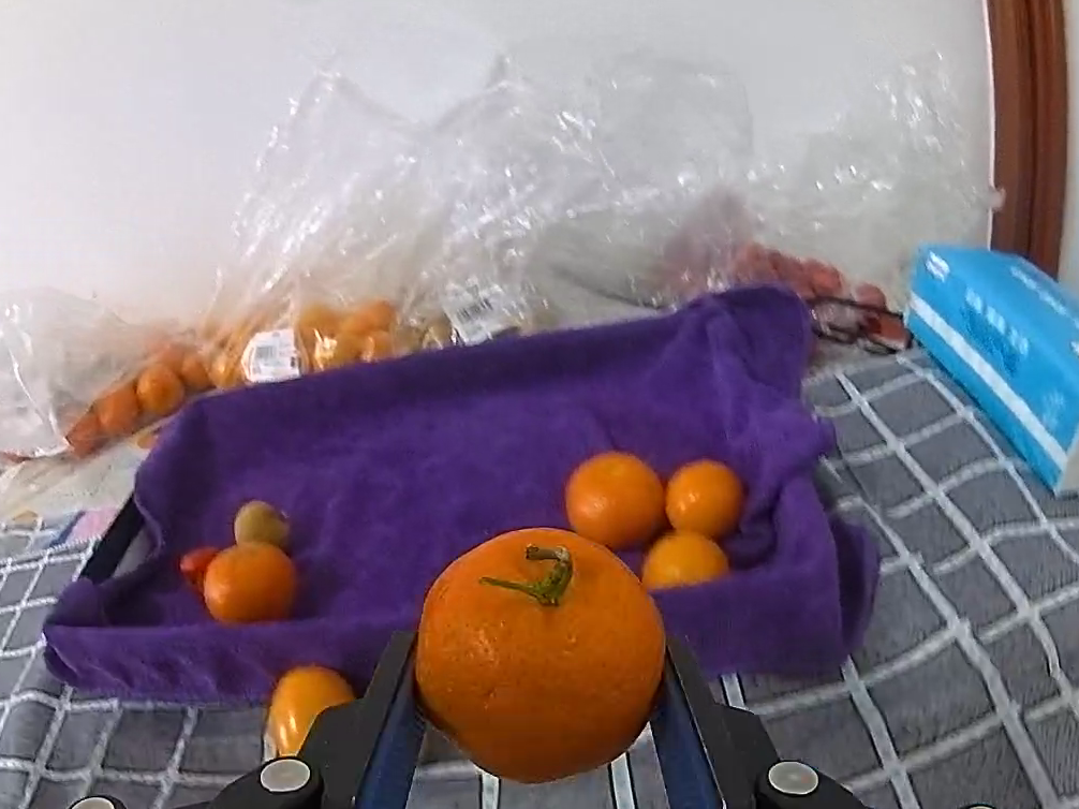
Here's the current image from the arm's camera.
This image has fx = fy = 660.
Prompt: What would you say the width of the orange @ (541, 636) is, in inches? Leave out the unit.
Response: 1.6

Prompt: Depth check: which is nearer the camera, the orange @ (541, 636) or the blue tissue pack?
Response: orange

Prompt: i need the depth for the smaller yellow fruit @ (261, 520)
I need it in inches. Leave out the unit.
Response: 11.4

